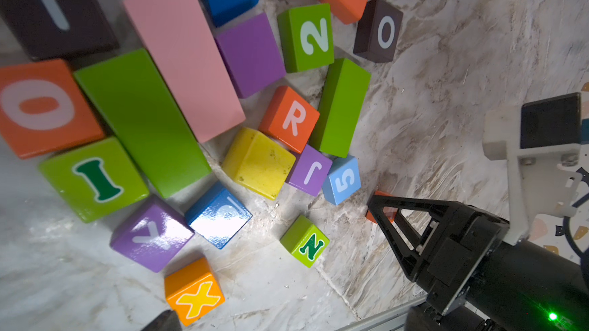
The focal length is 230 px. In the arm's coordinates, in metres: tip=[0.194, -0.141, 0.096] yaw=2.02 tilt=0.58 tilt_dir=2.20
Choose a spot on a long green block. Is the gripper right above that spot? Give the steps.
Long green block: at (349, 78)
Spot straight below the gripper: (236, 240)
Offset right in the picture ≈ 0.087 m
Offset up in the picture ≈ 0.093 m
Picture right, in the arm's axes = (cos(yaw), sin(yaw)) = (cos(2.02), sin(2.02)) = (-0.434, 0.901)
Picture up, in the arm's axes = (-sin(yaw), cos(yaw)) = (-0.901, -0.434)
Move = offset right × picture right + offset up × picture up = 0.087 × (-0.434, 0.901) + 0.093 × (-0.901, -0.434) = (-0.122, 0.038) m
New position = tip + move = (0.194, -0.141) + (-0.122, 0.038) = (0.072, -0.103) m
Length of the move = √((-0.122)² + 0.038²) = 0.128 m
Lined up (within 0.02 m)? 0.128 ≥ 0.02, so no
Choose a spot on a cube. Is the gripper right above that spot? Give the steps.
Cube: at (257, 164)
Spot straight below the gripper: (236, 240)
Offset right in the picture ≈ 0.011 m
Offset up in the picture ≈ 0.050 m
Picture right, in the arm's axes = (cos(yaw), sin(yaw)) = (cos(2.02), sin(2.02)) = (-0.434, 0.901)
Picture up, in the arm's axes = (-sin(yaw), cos(yaw)) = (-0.901, -0.434)
Move = offset right × picture right + offset up × picture up = 0.011 × (-0.434, 0.901) + 0.050 × (-0.901, -0.434) = (-0.050, -0.012) m
New position = tip + move = (0.194, -0.141) + (-0.050, -0.012) = (0.144, -0.153) m
Length of the move = √((-0.050)² + (-0.012)²) = 0.051 m
Lined up (within 0.02 m)? 0.051 ≥ 0.02, so no
